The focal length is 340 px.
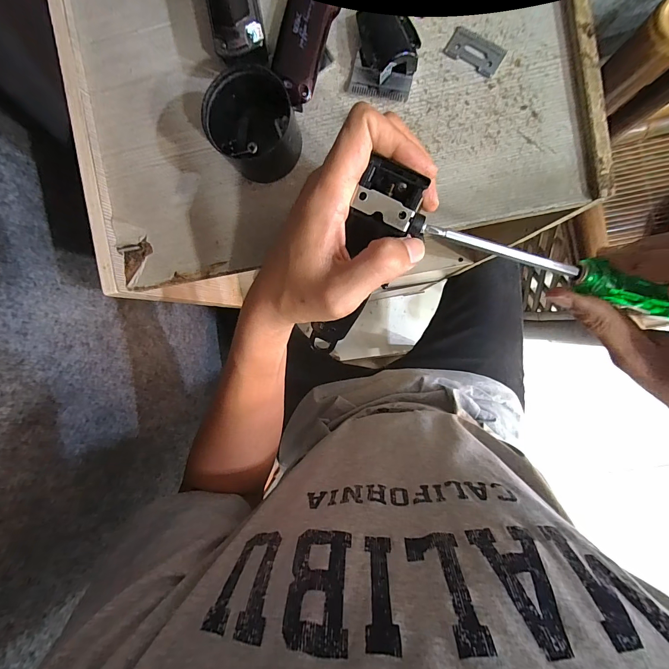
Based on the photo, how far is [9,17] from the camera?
0.225 metres

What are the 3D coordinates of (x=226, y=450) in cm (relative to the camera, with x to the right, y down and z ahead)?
(-10.3, 11.1, 32.5)

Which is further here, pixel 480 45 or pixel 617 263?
pixel 480 45

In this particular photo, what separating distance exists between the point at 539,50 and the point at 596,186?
0.108 meters

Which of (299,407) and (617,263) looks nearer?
(617,263)

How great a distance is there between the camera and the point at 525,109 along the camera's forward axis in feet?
0.823

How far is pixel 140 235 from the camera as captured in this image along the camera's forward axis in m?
0.289

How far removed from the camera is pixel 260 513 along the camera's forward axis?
0.300 m

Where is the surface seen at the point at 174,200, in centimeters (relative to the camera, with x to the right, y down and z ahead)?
(-13.3, -11.1, 28.2)

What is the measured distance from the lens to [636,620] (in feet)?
0.611

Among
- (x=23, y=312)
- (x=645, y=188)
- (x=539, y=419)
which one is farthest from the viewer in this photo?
(x=645, y=188)

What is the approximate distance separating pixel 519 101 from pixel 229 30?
214 mm

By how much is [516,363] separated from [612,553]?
29.0cm

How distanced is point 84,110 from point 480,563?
0.449 m

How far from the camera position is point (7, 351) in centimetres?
30.6

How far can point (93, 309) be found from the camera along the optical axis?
41.0 centimetres

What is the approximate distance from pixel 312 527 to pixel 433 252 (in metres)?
0.421

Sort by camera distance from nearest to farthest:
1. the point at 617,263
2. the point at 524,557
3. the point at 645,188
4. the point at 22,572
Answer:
the point at 617,263 < the point at 524,557 < the point at 22,572 < the point at 645,188

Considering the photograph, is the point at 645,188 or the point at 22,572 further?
the point at 645,188

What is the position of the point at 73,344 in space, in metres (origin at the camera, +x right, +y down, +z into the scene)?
(-0.287, 0.011, 0.375)

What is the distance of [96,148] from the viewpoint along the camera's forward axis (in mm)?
282

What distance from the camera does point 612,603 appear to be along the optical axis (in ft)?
0.633

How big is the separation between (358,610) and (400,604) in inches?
0.98
